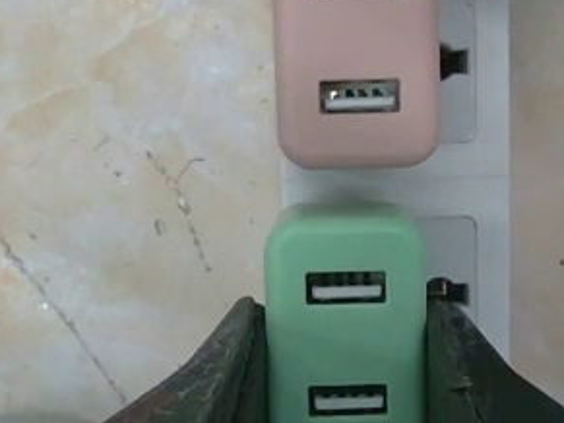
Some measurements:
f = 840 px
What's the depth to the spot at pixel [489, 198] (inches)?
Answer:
6.7
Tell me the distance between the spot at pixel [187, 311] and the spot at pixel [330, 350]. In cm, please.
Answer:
8.4
